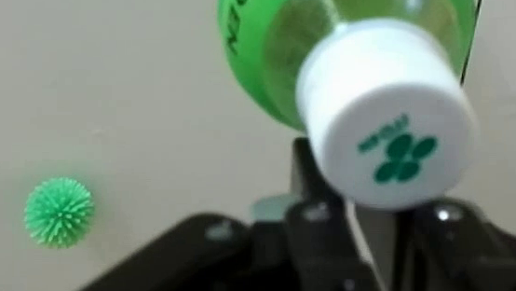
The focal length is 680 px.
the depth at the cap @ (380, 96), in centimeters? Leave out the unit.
11.9

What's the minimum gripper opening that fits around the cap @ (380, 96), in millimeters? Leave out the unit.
29

